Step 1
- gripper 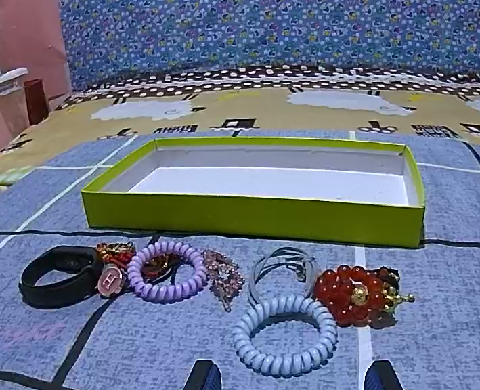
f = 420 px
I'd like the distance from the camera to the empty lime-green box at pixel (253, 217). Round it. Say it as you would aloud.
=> Thirty-one centimetres.
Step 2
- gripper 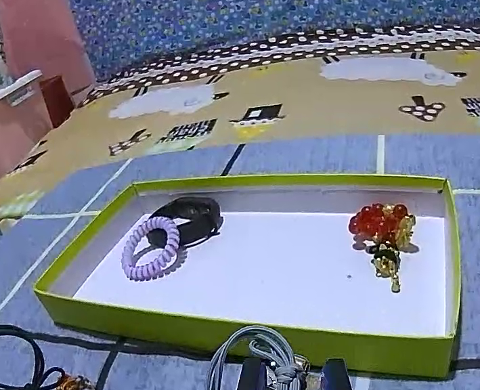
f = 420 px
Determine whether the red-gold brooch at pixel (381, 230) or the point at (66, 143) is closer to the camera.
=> The red-gold brooch at pixel (381, 230).
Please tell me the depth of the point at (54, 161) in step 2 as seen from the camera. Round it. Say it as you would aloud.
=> Eighty-five centimetres.
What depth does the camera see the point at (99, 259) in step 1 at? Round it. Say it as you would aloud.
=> Twenty-eight centimetres.
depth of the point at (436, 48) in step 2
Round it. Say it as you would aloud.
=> One hundred five centimetres.
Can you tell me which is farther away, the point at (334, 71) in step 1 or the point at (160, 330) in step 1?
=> The point at (334, 71) in step 1.
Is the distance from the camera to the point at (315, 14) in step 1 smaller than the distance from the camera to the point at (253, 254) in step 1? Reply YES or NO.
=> NO.
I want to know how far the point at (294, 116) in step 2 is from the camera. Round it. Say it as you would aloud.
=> Seventy-four centimetres.
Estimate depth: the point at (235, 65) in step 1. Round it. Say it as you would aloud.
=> One hundred fifty-three centimetres.
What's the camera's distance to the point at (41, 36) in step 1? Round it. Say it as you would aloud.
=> One hundred fifty-two centimetres.
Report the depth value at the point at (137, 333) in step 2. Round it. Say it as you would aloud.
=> Twenty-four centimetres.
